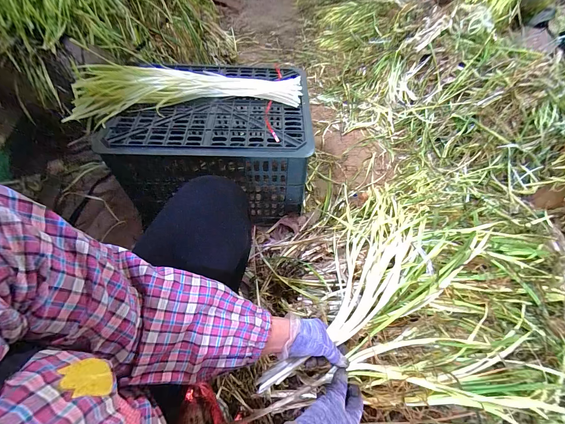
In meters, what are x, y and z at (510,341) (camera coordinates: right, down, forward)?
(0.477, 0.272, 0.531)

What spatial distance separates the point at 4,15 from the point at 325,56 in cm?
129.1

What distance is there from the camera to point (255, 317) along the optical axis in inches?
14.85

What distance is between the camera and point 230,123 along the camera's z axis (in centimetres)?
61.4

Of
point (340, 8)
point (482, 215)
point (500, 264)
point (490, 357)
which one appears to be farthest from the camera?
point (340, 8)

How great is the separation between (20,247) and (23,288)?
0.100ft

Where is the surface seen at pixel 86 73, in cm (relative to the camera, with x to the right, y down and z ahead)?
(-52.1, -36.7, 67.3)

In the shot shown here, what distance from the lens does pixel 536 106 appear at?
0.848 meters

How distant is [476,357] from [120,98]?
38.71 inches

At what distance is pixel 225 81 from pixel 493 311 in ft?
2.764

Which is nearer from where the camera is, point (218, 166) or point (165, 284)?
point (165, 284)

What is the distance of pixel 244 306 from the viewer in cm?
37.8

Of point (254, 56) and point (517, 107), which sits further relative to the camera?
point (254, 56)

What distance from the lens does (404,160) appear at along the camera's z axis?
0.990 m

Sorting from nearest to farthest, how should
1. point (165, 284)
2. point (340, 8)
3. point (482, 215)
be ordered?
point (165, 284) < point (482, 215) < point (340, 8)

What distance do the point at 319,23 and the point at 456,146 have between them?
50.07 inches

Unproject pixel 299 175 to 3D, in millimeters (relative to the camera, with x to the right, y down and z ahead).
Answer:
(42, -90, 627)

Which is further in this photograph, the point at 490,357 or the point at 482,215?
the point at 482,215

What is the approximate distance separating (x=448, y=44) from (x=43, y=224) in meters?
1.276

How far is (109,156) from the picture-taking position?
1.897ft

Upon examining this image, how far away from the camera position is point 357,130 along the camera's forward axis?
1.078 metres

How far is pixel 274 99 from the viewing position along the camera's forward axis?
0.662m

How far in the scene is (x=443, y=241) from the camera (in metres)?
0.577
